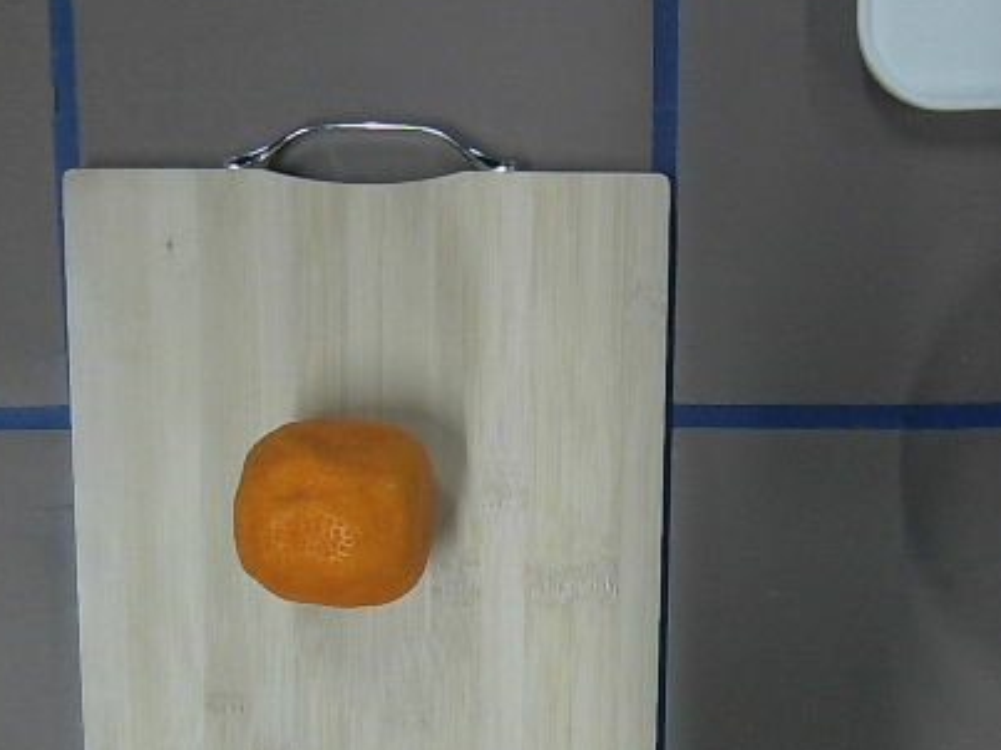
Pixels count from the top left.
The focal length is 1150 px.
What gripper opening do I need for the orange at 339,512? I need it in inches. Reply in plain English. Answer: The physical width of the orange at 339,512 comes out to 2.9 in.
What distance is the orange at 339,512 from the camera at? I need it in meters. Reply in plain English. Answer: From where the picture was taken, the orange at 339,512 is about 0.410 m away.
